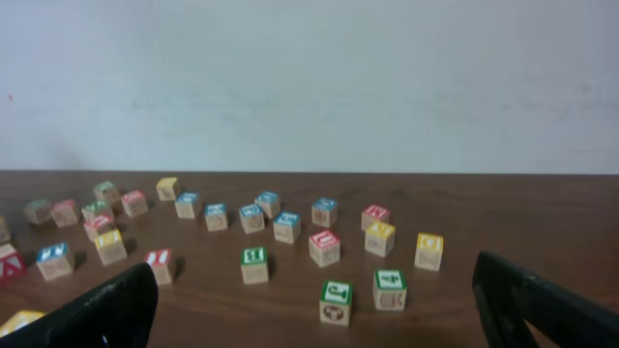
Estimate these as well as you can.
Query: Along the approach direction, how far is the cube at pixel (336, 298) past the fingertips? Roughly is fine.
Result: Approximately 0.17 m
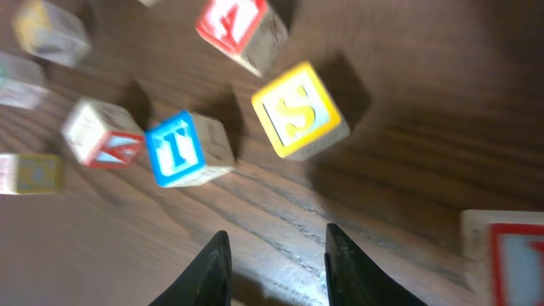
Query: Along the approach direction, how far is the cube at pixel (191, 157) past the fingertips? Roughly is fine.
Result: Approximately 0.05 m
